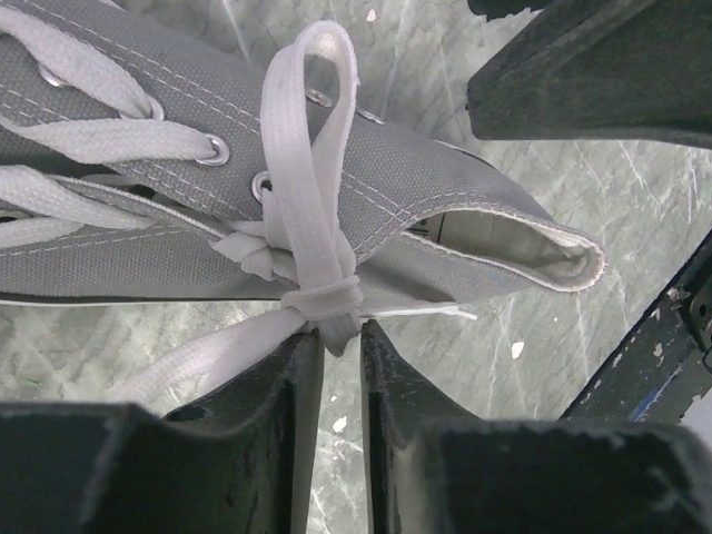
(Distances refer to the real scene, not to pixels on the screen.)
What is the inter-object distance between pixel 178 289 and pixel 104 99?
59 millimetres

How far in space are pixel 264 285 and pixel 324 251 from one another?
0.04 m

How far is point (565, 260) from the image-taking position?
157 mm

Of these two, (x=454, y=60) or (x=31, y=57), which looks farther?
(x=454, y=60)

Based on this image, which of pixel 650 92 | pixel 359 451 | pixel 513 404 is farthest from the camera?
pixel 513 404

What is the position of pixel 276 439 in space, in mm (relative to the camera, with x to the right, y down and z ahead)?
(-11, 25, 69)

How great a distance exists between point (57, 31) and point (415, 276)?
11.6cm

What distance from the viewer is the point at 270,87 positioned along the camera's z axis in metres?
0.11

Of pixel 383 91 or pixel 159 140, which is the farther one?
pixel 383 91

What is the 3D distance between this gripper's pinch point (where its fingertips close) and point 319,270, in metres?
0.04

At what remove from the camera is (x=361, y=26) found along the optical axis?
172mm

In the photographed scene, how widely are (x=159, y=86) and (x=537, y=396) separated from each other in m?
0.26

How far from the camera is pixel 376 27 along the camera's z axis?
0.17 meters

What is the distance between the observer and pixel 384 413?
0.08 m

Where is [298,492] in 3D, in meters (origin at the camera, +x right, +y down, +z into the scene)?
(-0.011, 0.045, 0.095)

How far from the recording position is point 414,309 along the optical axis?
17.5 centimetres

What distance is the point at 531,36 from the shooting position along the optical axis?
7.1cm

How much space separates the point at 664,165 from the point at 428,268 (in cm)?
19.4

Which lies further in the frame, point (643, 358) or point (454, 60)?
point (643, 358)

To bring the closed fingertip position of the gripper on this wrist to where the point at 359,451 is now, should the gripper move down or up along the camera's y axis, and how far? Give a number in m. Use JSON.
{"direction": "down", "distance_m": 0.071}

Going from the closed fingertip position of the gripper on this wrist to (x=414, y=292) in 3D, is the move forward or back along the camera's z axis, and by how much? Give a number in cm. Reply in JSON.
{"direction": "forward", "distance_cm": 2.0}

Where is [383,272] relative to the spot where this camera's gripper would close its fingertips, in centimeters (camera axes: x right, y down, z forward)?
(1.3, -1.7, 1.0)

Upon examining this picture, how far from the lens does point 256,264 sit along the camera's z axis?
0.373 feet

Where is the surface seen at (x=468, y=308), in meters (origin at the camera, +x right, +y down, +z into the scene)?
(0.056, 0.021, 0.236)

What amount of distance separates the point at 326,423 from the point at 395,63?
0.15 meters

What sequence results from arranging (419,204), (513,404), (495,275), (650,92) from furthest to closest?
(513,404), (495,275), (419,204), (650,92)

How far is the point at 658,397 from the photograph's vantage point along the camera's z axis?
334 mm
